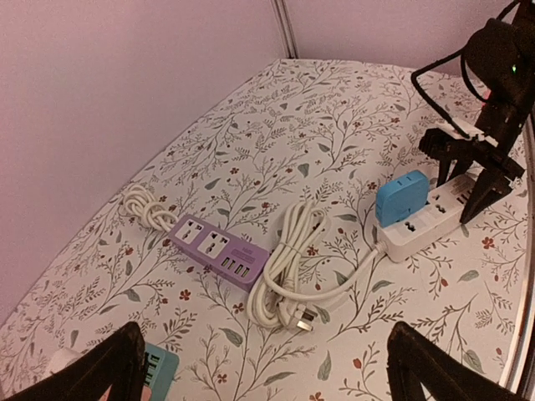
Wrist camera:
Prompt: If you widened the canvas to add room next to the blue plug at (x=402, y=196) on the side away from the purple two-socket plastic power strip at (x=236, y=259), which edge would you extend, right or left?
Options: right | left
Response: right

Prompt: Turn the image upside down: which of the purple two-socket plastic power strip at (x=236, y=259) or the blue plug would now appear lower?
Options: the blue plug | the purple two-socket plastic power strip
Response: the blue plug

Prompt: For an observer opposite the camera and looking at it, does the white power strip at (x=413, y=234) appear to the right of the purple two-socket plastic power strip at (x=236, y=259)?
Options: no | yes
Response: no

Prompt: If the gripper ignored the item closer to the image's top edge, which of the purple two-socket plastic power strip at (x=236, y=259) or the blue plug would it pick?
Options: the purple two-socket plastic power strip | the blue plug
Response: the purple two-socket plastic power strip

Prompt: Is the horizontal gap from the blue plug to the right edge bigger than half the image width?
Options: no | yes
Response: no

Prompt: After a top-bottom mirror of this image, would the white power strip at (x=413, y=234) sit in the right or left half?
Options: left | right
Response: right

